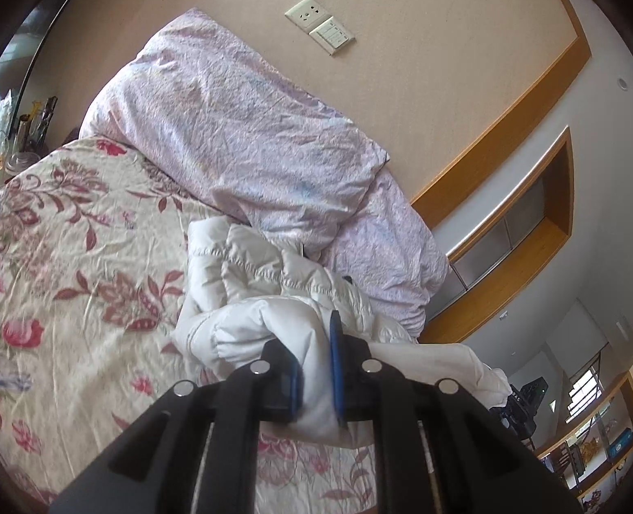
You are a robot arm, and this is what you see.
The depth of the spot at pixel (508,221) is 54.4 inches.
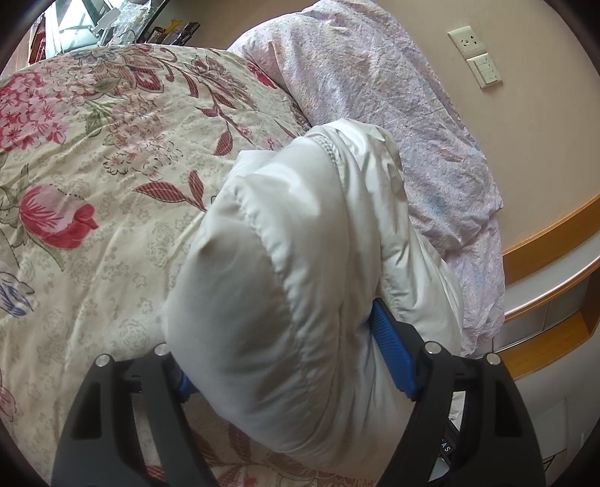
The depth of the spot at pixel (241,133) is 8.1 inches.
